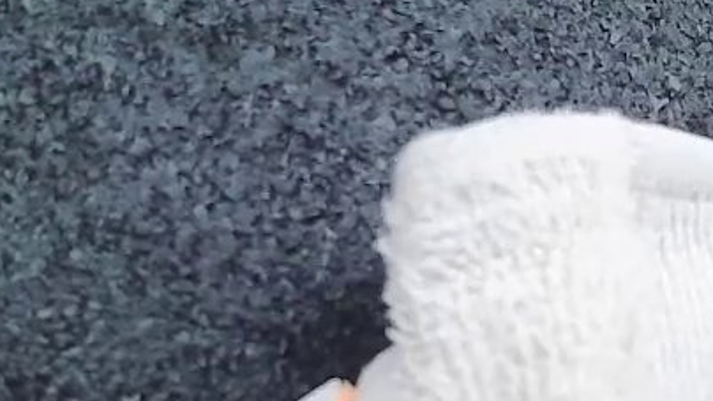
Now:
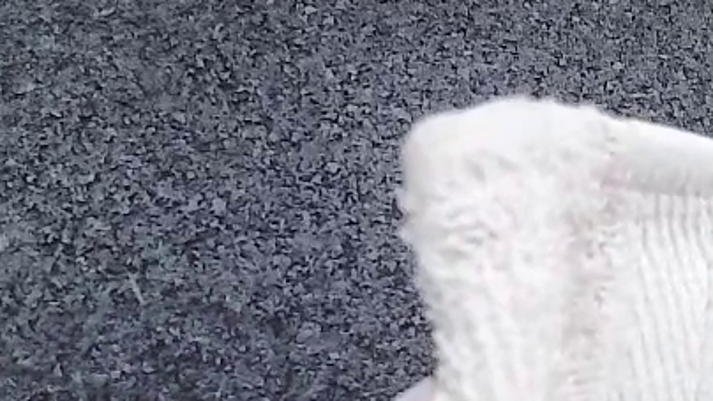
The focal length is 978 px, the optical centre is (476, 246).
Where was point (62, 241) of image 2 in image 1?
out of view
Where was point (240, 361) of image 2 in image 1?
[158, 90]
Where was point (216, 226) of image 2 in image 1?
out of view
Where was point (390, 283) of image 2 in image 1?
out of view
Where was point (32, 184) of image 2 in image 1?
out of view
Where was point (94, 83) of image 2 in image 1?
out of view
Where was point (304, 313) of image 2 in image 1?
[254, 30]
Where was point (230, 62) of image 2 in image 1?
out of view
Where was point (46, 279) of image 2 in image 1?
out of view
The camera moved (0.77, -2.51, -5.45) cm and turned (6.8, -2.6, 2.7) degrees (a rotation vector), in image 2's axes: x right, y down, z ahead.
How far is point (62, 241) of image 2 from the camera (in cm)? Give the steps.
Match in image 1: out of view, so can't triangulate
Depth ≈ 17.0 cm
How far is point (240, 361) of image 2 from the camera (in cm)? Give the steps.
Match in image 1: (158, 90)
Lens distortion: too large to triangulate
Depth ≈ 17.5 cm
